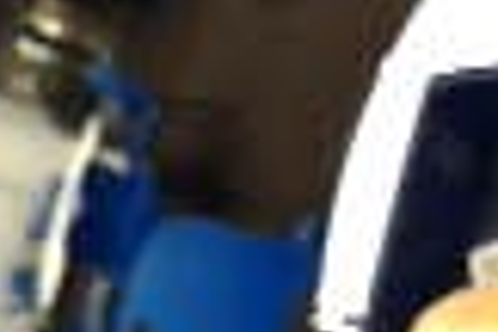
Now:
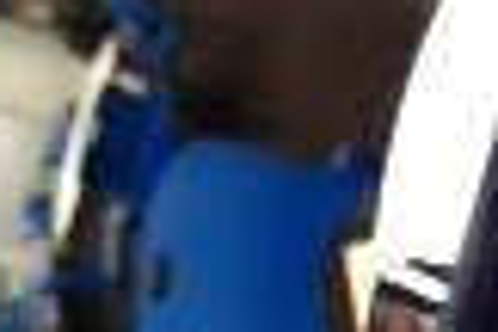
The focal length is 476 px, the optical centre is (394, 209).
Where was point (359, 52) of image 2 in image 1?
[330, 129]
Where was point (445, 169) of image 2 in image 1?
[373, 236]
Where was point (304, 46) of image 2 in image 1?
[279, 124]
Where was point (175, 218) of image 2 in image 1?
[151, 288]
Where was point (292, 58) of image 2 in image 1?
[267, 136]
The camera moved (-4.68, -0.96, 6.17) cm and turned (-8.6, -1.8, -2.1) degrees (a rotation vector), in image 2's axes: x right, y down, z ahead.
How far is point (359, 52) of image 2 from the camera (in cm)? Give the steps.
Match in image 1: (330, 129)
Lens distortion: too large to triangulate
Depth ~ 176.5 cm
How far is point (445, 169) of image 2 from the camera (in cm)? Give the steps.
Match in image 1: (373, 236)
Lens distortion: small
Corrected for the turn = (373, 236) rotated by (8.6, 1.8, 2.1) degrees = (388, 164)
Parallax in x = 388 - 445 = -57 px
Pixels from centre = 388 - 394 = -6 px
Depth = (focal length * move right - pixels from centre * move ahead) / parallax = (476 * (-4.68) - (-6) * 6.17) / (-57) = (-2227.68 - (-37.02)) / (-57) = -2190.66 / (-57) = 38.4 cm
